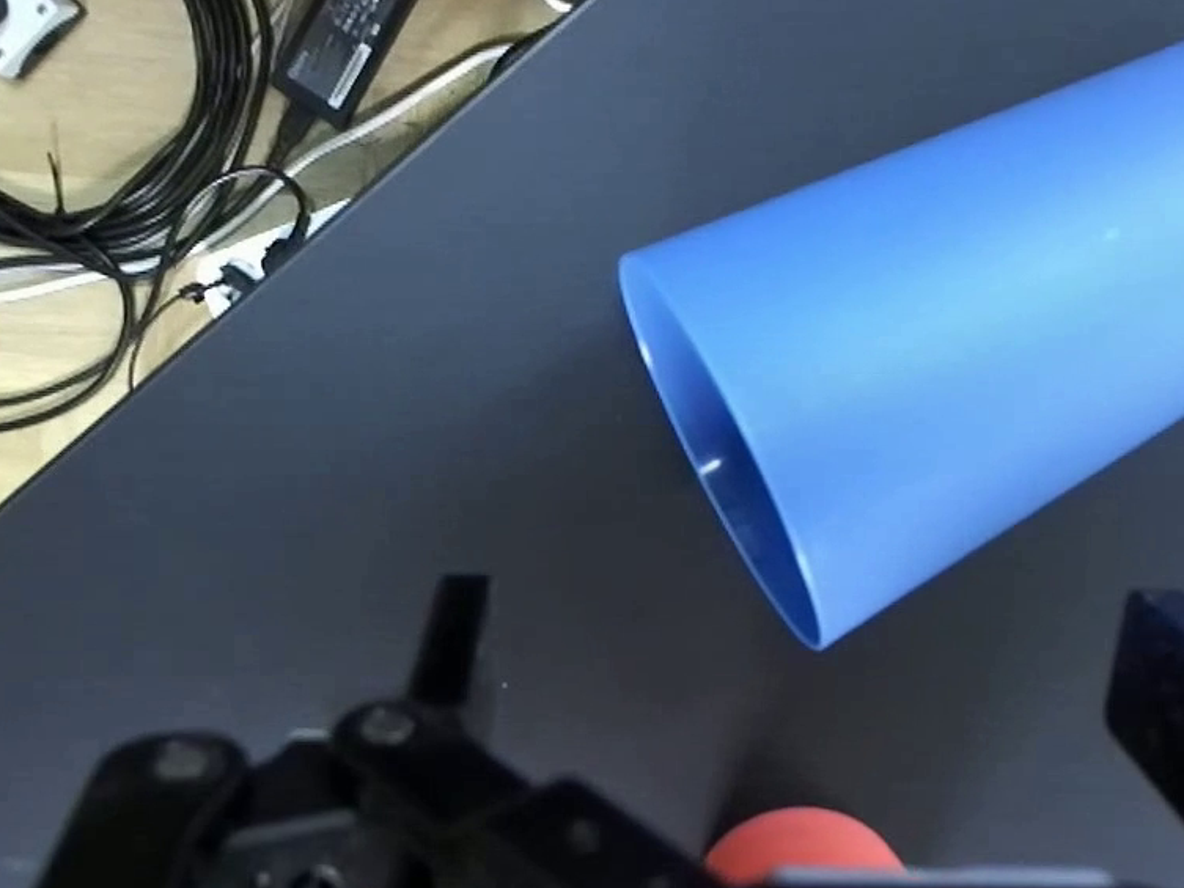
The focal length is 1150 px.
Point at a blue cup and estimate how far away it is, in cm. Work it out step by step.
Position in the image: (1060, 297)
Edge pixels: (1004, 111), (1162, 429)
Size in pixels = sqrt((1162 - 1004)**2 + (429 - 111)**2) = 355 px
Actual size ~ 7.0 cm
Distance from the camera = focal length * actual size / size in pixels = 1150 * 7.0 / 355 = 22.7 cm
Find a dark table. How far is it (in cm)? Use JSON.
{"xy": [286, 442], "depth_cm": 27.8}
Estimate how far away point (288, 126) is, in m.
0.972
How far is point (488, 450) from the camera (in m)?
0.280
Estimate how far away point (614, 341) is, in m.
0.275
